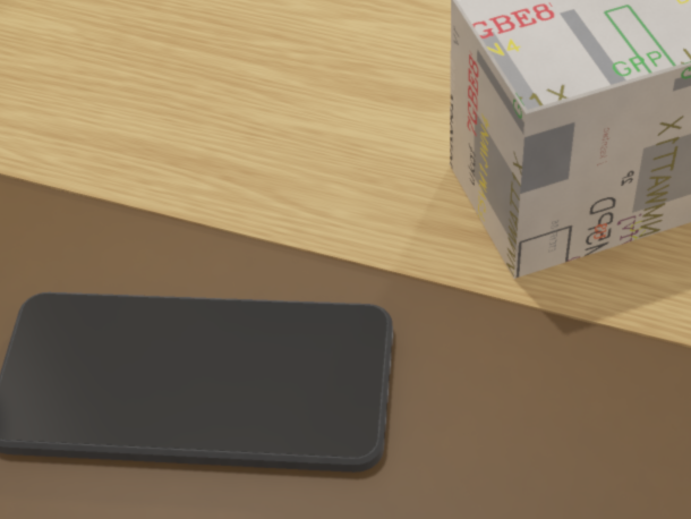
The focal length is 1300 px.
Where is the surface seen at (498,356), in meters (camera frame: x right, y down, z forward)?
(0.056, 0.035, 0.471)

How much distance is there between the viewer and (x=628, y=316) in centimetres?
47.7

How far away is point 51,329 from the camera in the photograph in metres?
0.479

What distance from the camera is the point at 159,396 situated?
0.458 metres

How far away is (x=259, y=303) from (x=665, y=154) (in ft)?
0.513

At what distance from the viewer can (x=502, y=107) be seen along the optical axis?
0.443m

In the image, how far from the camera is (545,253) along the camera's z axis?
48.5 centimetres

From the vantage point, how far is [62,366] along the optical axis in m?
0.468

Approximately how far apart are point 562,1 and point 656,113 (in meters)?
0.051

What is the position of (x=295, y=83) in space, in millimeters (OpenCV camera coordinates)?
(-22, -77, 565)

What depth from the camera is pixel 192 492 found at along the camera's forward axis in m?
0.442

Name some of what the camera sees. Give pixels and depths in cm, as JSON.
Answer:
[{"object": "phone", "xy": [195, 381], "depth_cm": 46.1}]

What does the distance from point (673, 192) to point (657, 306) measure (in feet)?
0.141

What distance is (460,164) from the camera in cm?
51.3
